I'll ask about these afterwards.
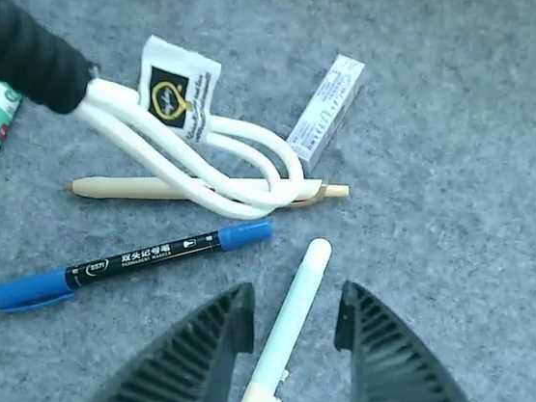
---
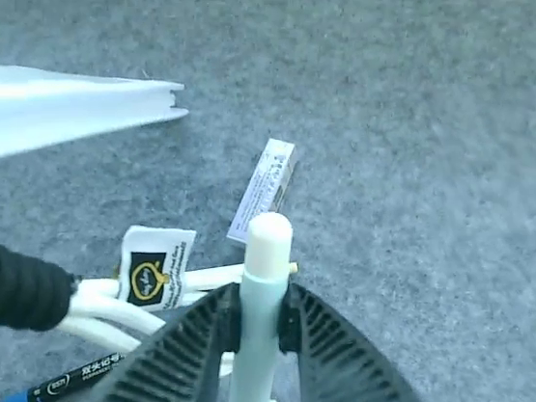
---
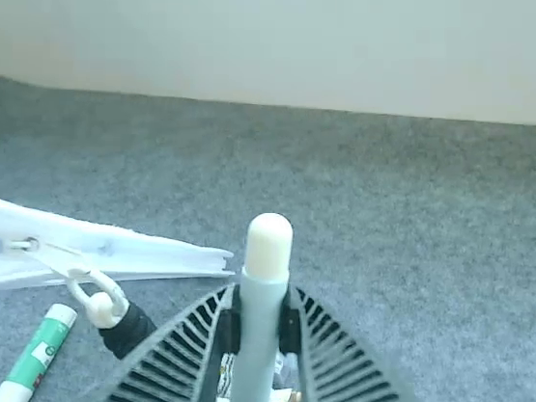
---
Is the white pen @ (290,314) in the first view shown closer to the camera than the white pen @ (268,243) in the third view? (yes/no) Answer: No
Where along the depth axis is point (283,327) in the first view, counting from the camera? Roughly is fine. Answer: 8 inches
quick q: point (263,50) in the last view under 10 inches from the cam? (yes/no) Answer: No
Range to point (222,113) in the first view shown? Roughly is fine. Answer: 9 inches
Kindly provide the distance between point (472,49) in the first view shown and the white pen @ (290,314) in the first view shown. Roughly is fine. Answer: 7 inches
